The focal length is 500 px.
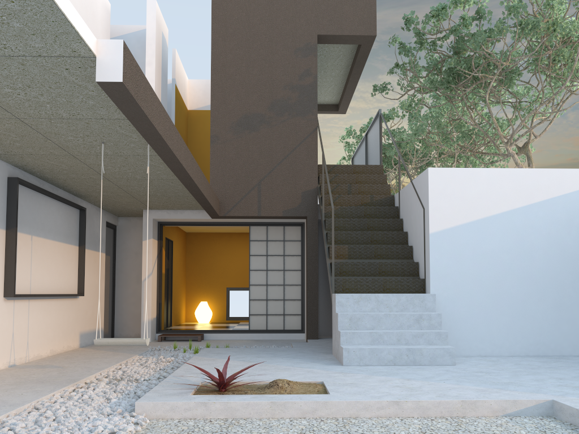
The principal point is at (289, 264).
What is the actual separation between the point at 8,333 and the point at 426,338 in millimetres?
4476

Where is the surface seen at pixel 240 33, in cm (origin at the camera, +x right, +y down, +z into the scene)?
(-80, -380, 822)

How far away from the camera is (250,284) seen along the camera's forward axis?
28.8 feet

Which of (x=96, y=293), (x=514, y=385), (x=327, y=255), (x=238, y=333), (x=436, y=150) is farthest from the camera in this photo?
(x=436, y=150)

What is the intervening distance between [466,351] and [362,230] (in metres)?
2.21

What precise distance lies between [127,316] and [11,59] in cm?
654

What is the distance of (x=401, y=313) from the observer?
552cm

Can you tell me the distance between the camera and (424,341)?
5320 mm

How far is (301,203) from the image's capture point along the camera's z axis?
318 inches

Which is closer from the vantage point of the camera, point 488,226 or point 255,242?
point 488,226

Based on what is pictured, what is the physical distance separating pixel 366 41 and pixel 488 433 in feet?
23.9

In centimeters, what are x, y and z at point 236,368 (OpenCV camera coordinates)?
(-52, 103, 492)

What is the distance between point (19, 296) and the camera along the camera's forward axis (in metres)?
5.38

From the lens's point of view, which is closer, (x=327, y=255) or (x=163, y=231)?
(x=327, y=255)

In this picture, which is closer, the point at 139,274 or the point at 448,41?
the point at 139,274

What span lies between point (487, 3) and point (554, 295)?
1771 cm

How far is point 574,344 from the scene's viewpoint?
19.4 feet

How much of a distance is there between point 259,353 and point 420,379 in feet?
7.79

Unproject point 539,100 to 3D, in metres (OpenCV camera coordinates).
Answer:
(4.76, -3.11, 9.52)

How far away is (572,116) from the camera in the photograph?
17956 mm

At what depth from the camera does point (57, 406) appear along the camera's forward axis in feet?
11.7

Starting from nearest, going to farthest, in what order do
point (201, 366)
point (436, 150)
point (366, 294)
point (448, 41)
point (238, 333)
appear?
point (201, 366), point (366, 294), point (238, 333), point (436, 150), point (448, 41)

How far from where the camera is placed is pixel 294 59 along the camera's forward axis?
822 cm
